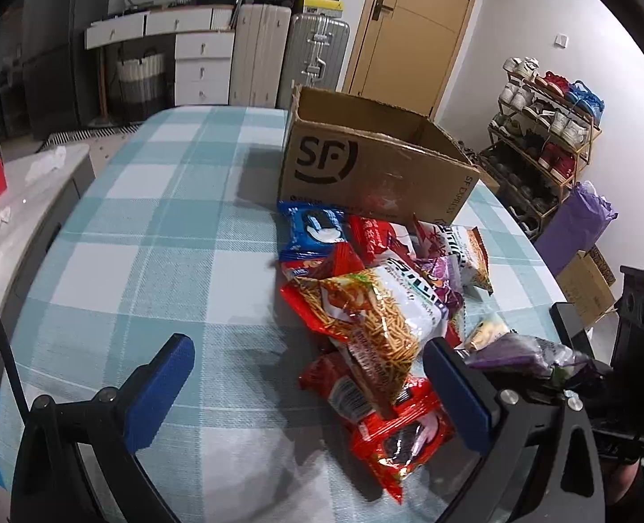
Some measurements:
- Looking at this photo, what's the depth of point (452, 109)?
a) 998 centimeters b) 2171 centimeters c) 459 centimeters d) 211 centimeters
- d) 211 centimeters
- Where along the depth axis is the red packet located at (401, 442), counting from the camera?
a) 4 centimeters b) 7 centimeters c) 26 centimeters d) 13 centimeters
- d) 13 centimeters
- camera to point (470, 140) distance pls
a) 197 centimeters b) 344 centimeters c) 600 centimeters
- a) 197 centimeters
- Which of point (198, 265) and point (216, 371) is at the greater distance from the camera?
a) point (198, 265) b) point (216, 371)
- a) point (198, 265)
